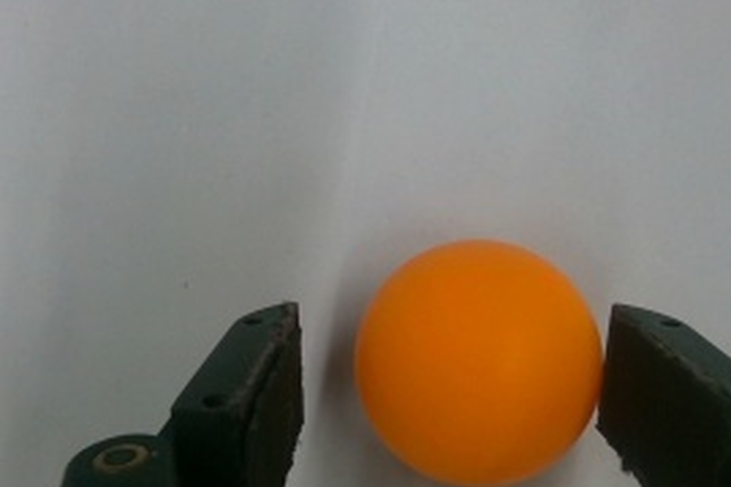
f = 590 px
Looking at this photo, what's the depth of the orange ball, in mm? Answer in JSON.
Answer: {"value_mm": 92}
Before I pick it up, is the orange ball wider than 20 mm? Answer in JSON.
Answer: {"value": true}
